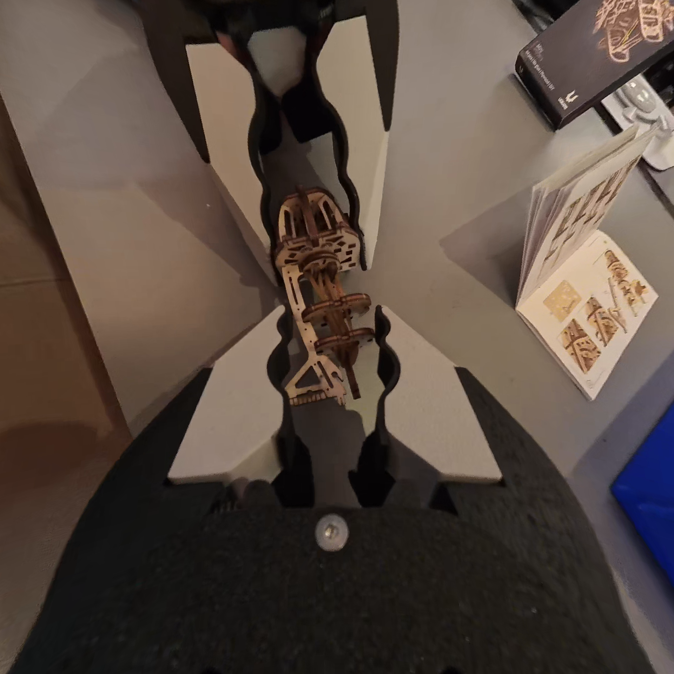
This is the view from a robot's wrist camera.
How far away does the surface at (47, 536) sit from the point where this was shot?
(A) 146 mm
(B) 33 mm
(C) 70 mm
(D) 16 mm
A
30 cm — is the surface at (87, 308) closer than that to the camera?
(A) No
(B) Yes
B
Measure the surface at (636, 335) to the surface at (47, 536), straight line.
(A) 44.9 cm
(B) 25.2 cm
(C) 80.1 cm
A
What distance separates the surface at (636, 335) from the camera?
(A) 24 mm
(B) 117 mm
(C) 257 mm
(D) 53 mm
C
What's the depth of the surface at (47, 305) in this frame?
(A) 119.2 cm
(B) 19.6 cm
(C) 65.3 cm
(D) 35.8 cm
B
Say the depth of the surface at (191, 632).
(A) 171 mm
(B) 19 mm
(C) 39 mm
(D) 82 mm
C
